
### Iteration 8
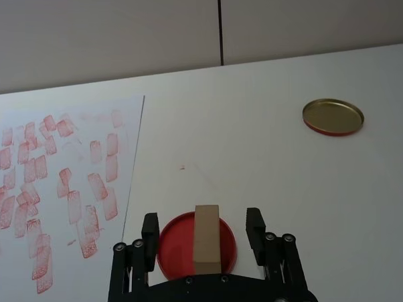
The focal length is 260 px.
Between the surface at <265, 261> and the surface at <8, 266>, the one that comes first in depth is the surface at <265, 261>.
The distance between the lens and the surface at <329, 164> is 279 mm.
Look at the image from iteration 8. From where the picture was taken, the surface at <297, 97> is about 350 mm away.

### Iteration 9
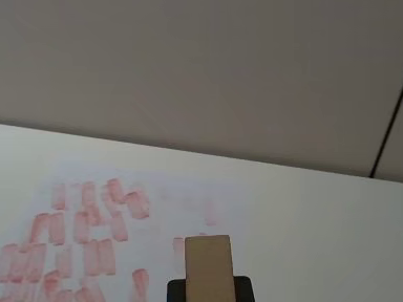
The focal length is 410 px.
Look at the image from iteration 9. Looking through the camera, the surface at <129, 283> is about 327 mm away.
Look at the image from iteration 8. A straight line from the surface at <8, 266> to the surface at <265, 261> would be 235 mm long.
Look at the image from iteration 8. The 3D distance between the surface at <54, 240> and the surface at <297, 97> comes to 327 mm.
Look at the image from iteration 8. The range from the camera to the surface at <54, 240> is 247 mm.
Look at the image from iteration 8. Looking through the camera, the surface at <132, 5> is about 352 mm away.
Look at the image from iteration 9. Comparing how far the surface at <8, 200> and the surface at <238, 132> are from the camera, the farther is the surface at <238, 132>.
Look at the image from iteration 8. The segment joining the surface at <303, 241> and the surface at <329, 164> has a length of 95 mm.
